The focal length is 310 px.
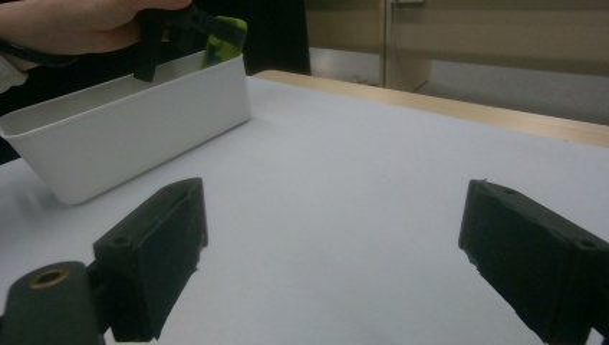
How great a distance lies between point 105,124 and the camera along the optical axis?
331mm

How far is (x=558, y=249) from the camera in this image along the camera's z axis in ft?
0.21

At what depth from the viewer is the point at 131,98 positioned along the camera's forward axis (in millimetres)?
341

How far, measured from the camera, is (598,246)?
61 millimetres

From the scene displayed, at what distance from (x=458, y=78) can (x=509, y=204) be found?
97.51 inches

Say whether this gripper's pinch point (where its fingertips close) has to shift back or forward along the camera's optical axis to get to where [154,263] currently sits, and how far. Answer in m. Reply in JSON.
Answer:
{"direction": "back", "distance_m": 0.046}

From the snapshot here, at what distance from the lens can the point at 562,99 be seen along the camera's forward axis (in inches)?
69.40

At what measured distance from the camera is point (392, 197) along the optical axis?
293 mm

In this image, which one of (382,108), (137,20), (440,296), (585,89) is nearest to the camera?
(440,296)

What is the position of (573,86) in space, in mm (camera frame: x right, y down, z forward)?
(1628, -515, 1870)

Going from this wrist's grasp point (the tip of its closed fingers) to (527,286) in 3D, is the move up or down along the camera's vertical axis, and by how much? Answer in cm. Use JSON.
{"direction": "down", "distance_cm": 2.0}

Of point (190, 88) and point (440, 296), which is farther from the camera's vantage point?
point (190, 88)

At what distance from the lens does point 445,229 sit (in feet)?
0.83

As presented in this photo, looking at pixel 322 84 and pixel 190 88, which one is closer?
pixel 190 88

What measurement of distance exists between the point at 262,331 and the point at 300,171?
17.9cm

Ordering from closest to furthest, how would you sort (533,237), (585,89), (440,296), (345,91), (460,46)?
(533,237) → (440,296) → (345,91) → (460,46) → (585,89)

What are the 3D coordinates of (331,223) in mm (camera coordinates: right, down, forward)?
(24, 45, 277)

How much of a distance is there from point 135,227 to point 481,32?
1694 millimetres

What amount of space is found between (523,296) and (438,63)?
253.6 cm

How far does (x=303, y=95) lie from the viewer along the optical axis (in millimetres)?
527

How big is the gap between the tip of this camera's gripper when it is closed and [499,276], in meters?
0.06

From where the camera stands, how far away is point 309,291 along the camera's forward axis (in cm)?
22.5

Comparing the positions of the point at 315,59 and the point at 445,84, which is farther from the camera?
the point at 315,59

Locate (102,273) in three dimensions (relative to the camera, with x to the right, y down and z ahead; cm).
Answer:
(-4.0, 2.0, 6.2)

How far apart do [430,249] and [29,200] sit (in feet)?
1.45

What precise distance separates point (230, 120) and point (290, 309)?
29.7 cm

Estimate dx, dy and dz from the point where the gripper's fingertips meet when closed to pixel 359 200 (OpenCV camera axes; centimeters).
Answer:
(4.4, 2.0, 18.4)
